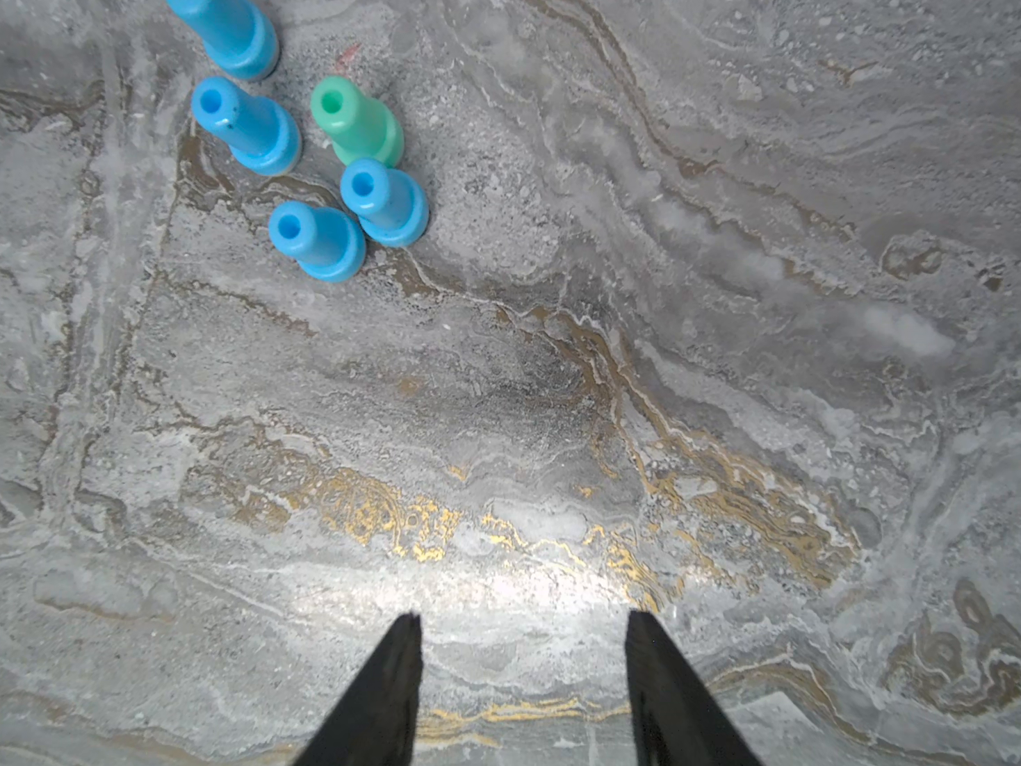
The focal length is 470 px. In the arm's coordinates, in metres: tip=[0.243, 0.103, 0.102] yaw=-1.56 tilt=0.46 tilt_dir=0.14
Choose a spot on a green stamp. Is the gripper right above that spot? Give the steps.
Green stamp: at (357, 121)
Where the gripper would land: (546, 508)
Error right in the image ≈ -0.064 m
Error up in the image ≈ 0.130 m
Image right, in the arm's axes = (cos(yaw), sin(yaw)) = (cos(-1.56), sin(-1.56)) = (0.011, -1.000)
Image up, in the arm's axes = (-sin(yaw), cos(yaw)) = (1.000, 0.011)
Move = error right * image right + error up * image up = -0.064 * (0.011, -1.000) + 0.130 * (1.000, 0.011) = (0.129, 0.065) m
New position = tip + move = (0.243, 0.103) + (0.129, 0.065) = (0.372, 0.168) m
Distance to move = sqrt(0.129^2 + 0.065^2) = 0.144 m
Lined up (within 0.02 m)? 0.144 >= 0.02, so no
